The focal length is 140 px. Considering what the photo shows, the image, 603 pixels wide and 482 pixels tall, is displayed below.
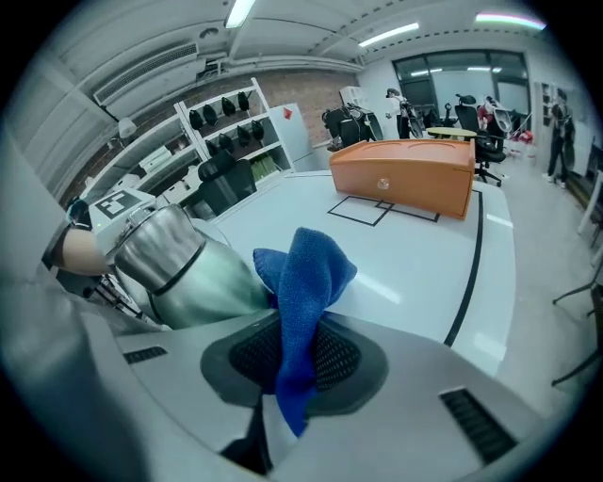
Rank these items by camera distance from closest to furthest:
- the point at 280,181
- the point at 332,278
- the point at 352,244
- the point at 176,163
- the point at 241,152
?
the point at 332,278
the point at 352,244
the point at 280,181
the point at 176,163
the point at 241,152

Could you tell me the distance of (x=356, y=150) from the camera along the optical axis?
279mm

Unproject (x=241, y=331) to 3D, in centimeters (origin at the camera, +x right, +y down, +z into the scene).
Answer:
(-3.3, 5.2, 6.8)

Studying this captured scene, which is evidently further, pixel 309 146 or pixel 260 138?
pixel 309 146

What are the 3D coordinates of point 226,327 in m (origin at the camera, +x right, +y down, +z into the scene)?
(-0.042, 0.050, 0.069)

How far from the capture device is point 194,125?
1.075 meters

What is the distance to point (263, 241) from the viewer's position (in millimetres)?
271

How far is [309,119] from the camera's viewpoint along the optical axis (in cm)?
248.0

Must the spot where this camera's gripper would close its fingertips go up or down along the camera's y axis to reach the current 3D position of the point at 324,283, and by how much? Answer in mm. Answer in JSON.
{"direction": "up", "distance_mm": 24}

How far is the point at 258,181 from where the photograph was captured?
6.388ft

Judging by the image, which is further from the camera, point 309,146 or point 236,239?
point 309,146

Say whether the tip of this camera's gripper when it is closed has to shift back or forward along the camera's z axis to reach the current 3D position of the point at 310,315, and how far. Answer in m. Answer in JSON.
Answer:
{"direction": "back", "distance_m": 0.025}

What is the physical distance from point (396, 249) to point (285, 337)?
14.4 cm

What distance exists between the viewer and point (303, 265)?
0.089 meters

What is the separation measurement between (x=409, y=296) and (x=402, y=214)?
12.6 centimetres

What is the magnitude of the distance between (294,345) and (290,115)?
2.482m

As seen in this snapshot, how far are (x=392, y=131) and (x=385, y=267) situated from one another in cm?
452.3

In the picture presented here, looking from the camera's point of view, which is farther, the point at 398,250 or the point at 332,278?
the point at 398,250

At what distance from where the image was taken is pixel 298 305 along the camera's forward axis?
82 mm

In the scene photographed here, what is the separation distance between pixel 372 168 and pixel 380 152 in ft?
0.179

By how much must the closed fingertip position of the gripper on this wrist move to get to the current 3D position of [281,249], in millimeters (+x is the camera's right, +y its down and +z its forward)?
(-24, -38, 122)

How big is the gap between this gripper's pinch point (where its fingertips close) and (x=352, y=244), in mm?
113

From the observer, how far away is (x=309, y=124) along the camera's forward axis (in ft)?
8.300

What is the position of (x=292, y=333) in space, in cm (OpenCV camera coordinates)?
(-0.5, 5.9, 7.9)

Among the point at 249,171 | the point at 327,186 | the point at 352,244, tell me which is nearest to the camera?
the point at 352,244

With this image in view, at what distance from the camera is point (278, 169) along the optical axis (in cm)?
208.3

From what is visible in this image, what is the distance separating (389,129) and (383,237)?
4539 mm
